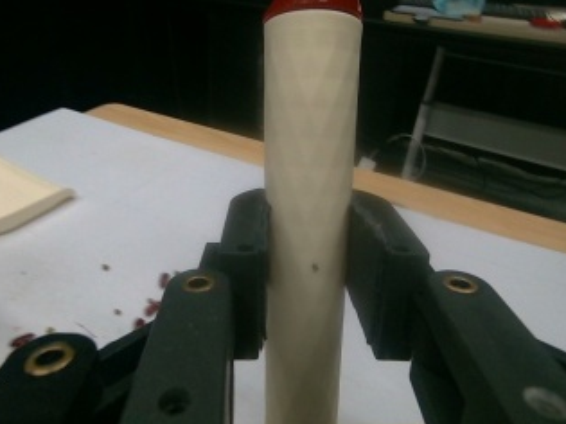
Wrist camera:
the spot at pixel x=297, y=146 distance to camera = 9.1 cm
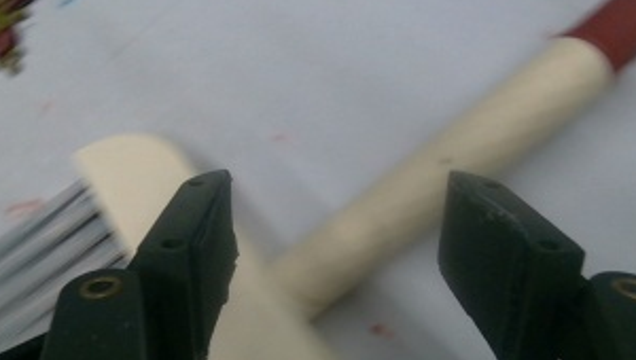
the spot at pixel x=240, y=219 distance to camera = 16.0 cm
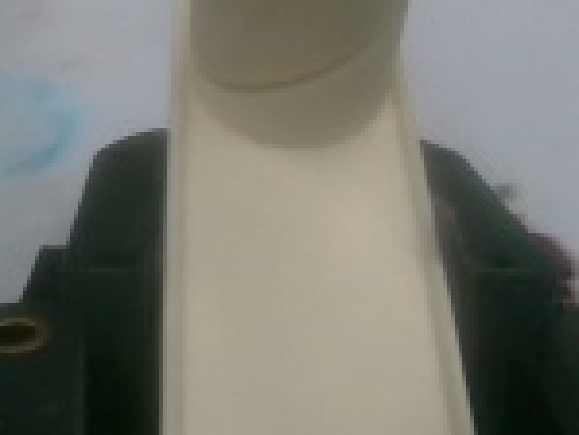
the spot at pixel x=542, y=75 distance to camera = 28.7 cm
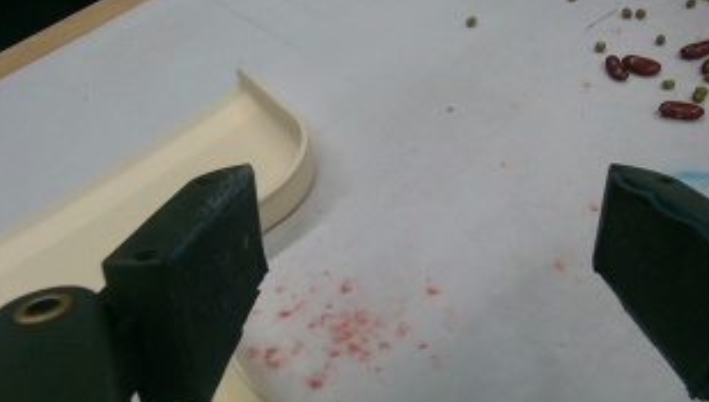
the spot at pixel x=12, y=81 distance to camera = 35.9 cm
